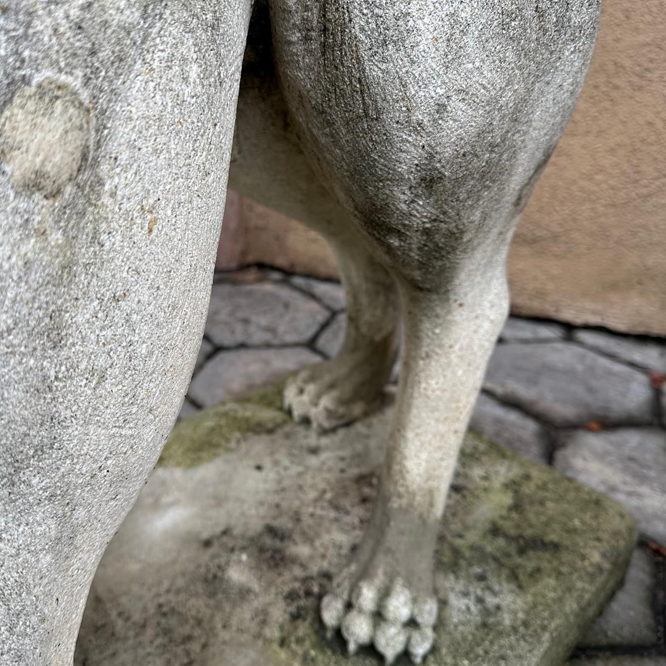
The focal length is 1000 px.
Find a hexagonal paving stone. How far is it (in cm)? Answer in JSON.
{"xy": [569, 385], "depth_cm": 106.1}
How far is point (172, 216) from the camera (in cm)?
38.7
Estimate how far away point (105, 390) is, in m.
0.39
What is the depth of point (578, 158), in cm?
103.3
